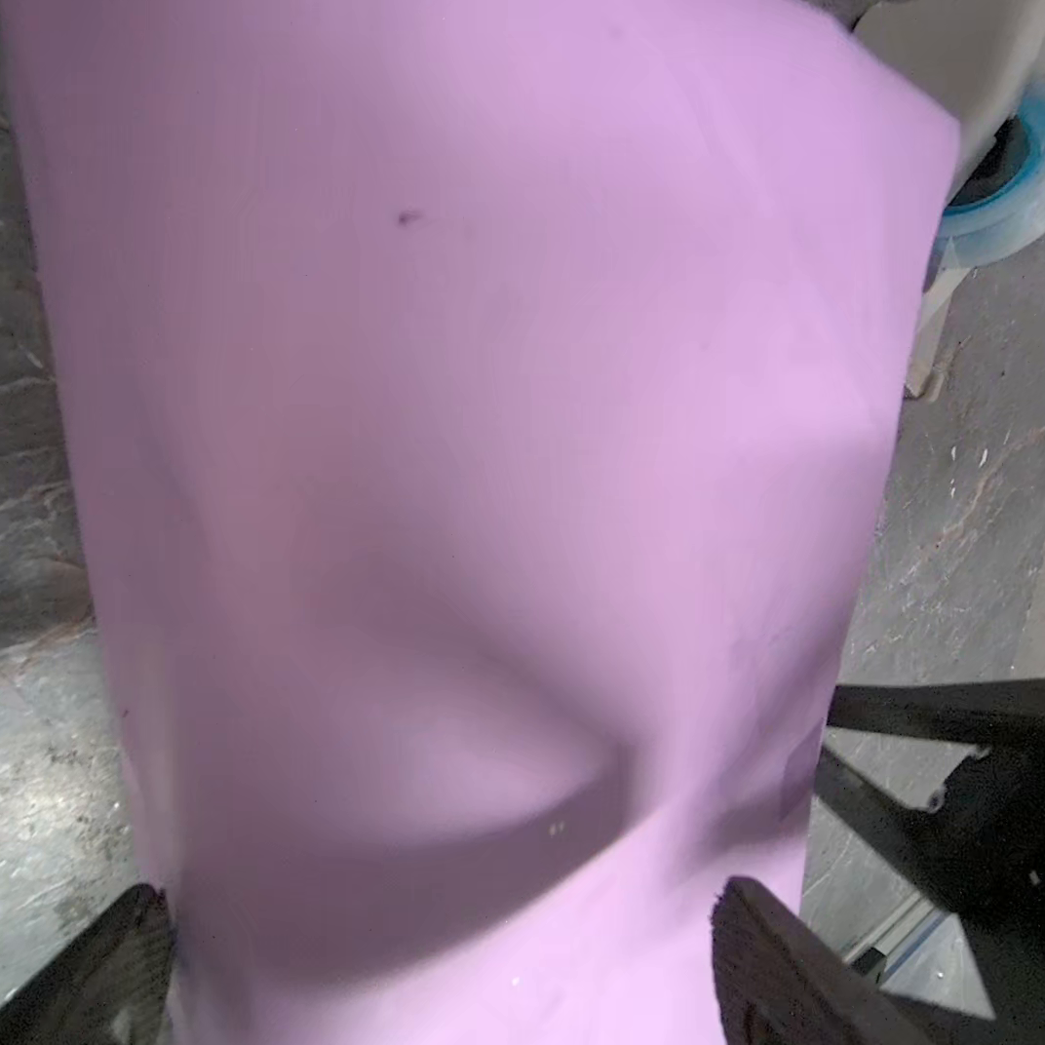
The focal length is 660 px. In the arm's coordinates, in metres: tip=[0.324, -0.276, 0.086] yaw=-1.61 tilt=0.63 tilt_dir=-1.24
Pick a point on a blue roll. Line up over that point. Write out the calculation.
Blue roll: at (1009, 152)
Where the gripper would land: (257, 718)
Gap right in the image ≈ 0.214 m
Gap up in the image ≈ 0.132 m
Image right, in the arm's axes = (cos(yaw), sin(yaw)) = (cos(-1.61), sin(-1.61)) = (-0.039, -0.999)
Image up, in the arm's axes = (-sin(yaw), cos(yaw)) = (0.999, -0.039)
Move = gap right * image right + gap up * image up = 0.214 * (-0.039, -0.999) + 0.132 * (0.999, -0.039) = (0.124, -0.219) m
Goal = tip + move = (0.324, -0.276) + (0.124, -0.219) = (0.448, -0.495) m
Length of the move = sqrt(0.124^2 + (-0.219)^2) = 0.252 m
Lined up to begin with (within 0.02 m)? 0.252 >= 0.02, so no
